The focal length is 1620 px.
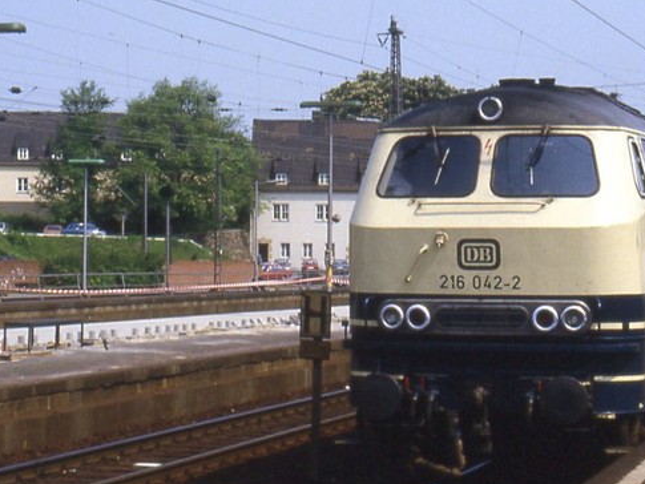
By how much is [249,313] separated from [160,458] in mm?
27932

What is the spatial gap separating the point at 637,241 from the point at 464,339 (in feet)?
5.07

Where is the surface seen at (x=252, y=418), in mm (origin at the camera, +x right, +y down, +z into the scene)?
(-843, 2108, 19367)

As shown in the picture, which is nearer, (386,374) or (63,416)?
(386,374)

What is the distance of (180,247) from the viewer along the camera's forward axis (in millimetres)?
78591

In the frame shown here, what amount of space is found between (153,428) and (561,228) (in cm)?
788

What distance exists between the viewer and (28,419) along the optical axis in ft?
53.9

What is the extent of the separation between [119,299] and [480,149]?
35.2 m

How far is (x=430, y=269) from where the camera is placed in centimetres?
1225

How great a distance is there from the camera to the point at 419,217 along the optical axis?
12436 mm

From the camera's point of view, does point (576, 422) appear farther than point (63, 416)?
No

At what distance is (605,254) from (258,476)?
4167 mm

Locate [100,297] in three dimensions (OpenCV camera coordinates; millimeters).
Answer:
(-6581, 1636, 47928)

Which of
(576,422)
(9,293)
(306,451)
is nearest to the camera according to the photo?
(576,422)

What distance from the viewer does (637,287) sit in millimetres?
12192

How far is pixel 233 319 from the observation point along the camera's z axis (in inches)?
1512

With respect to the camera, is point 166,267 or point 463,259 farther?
point 166,267

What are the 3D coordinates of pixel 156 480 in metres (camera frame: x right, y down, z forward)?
(-1.44, 2.07, 14.03)

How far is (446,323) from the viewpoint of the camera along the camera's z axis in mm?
12129

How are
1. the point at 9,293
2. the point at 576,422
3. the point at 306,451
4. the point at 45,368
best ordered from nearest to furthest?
the point at 576,422, the point at 306,451, the point at 45,368, the point at 9,293

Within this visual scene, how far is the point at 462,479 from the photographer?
45.0 feet

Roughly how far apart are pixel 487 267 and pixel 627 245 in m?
1.06

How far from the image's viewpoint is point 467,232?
12.2m
